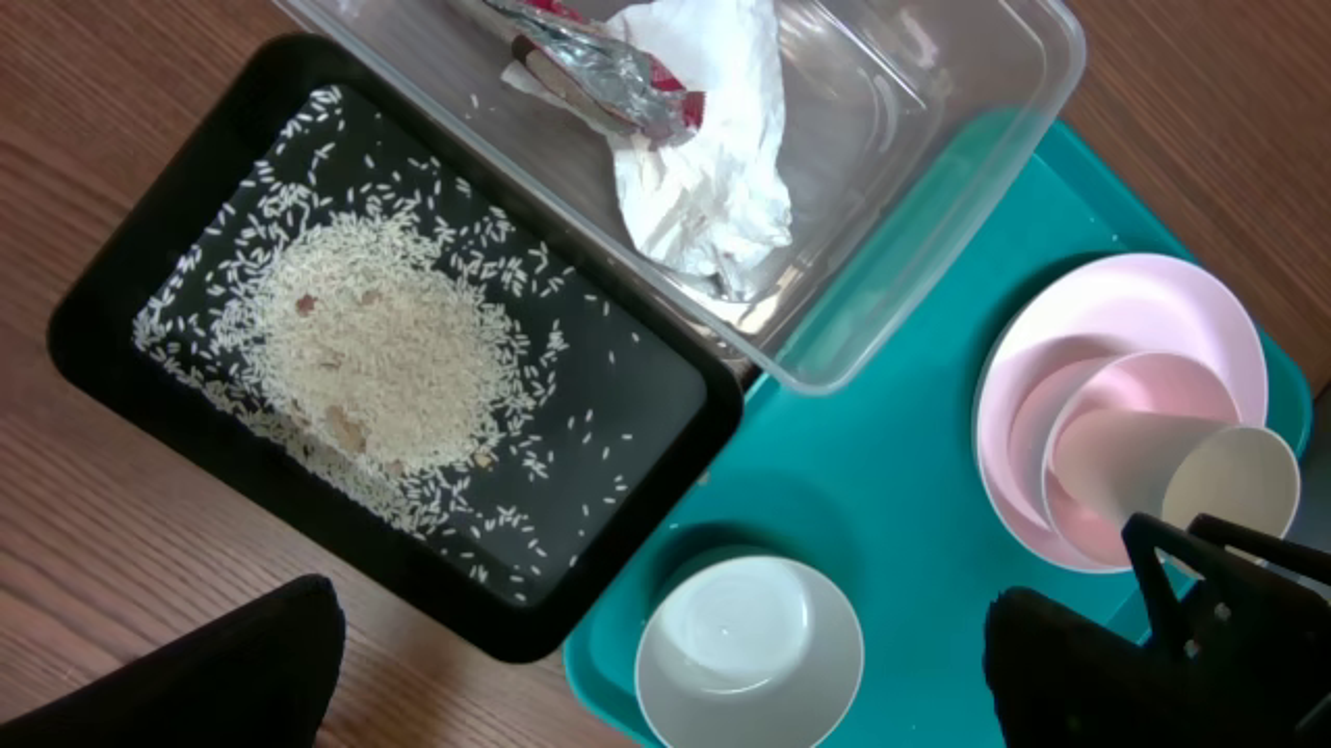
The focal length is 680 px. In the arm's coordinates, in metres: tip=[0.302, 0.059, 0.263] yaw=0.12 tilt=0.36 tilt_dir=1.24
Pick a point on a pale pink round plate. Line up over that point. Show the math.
Pale pink round plate: at (1138, 302)
Going straight down, the gripper lands at: (584, 374)
Gap right in the picture ≈ 0.318 m
Gap up in the picture ≈ 0.039 m
Picture right, in the arm's axes = (cos(yaw), sin(yaw)) = (cos(0.12), sin(0.12)) = (0.993, 0.120)
Picture up, in the arm's axes = (-sin(yaw), cos(yaw)) = (-0.120, 0.993)
Move = gap right × picture right + gap up × picture up = 0.318 × (0.993, 0.120) + 0.039 × (-0.120, 0.993) = (0.311, 0.077) m
Goal = tip + move = (0.302, 0.059) + (0.311, 0.077) = (0.613, 0.136) m
Length of the move = √(0.311² + 0.077²) = 0.320 m
Already lined up (within 0.02 m)? 0.320 ≥ 0.02, so no
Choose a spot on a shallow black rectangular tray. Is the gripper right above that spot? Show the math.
Shallow black rectangular tray: at (302, 63)
Going straight down, the gripper lands at: (584, 374)
Gap right in the picture ≈ -0.131 m
Gap up in the picture ≈ 0.150 m
Picture right, in the arm's axes = (cos(yaw), sin(yaw)) = (cos(0.12), sin(0.12)) = (0.993, 0.120)
Picture up, in the arm's axes = (-sin(yaw), cos(yaw)) = (-0.120, 0.993)
Move = gap right × picture right + gap up × picture up = -0.131 × (0.993, 0.120) + 0.150 × (-0.120, 0.993) = (-0.148, 0.133) m
Goal = tip + move = (0.302, 0.059) + (-0.148, 0.133) = (0.154, 0.192) m
Length of the move = √((-0.148)² + 0.133²) = 0.199 m
Lined up (within 0.02 m)? 0.199 ≥ 0.02, so no
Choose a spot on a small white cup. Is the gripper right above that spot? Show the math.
Small white cup: at (751, 647)
Going straight down, the gripper lands at: (584, 374)
Gap right in the picture ≈ 0.095 m
Gap up in the picture ≈ -0.159 m
Picture right, in the arm's axes = (cos(yaw), sin(yaw)) = (cos(0.12), sin(0.12)) = (0.993, 0.120)
Picture up, in the arm's axes = (-sin(yaw), cos(yaw)) = (-0.120, 0.993)
Move = gap right × picture right + gap up × picture up = 0.095 × (0.993, 0.120) + (-0.159) × (-0.120, 0.993) = (0.113, -0.146) m
Goal = tip + move = (0.302, 0.059) + (0.113, -0.146) = (0.415, -0.087) m
Length of the move = √(0.113² + (-0.146)²) = 0.185 m
Lined up (within 0.02 m)? 0.185 ≥ 0.02, so no
